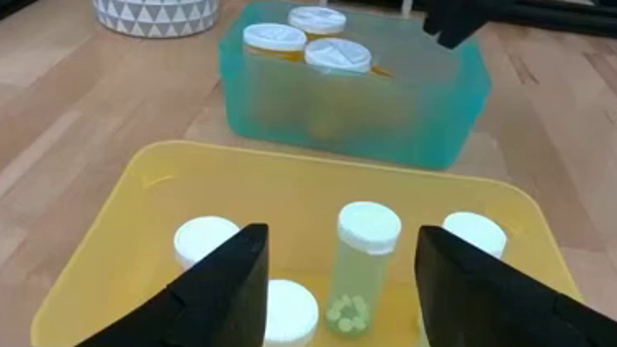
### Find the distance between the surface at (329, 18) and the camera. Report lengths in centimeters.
About 42.6 cm

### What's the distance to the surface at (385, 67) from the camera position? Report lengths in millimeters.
About 459 mm

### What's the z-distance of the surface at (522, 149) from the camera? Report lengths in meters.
About 0.425 m

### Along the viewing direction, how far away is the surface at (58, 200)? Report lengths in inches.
About 12.3 in

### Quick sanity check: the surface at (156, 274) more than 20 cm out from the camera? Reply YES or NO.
YES

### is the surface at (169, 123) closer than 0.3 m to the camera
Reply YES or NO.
NO

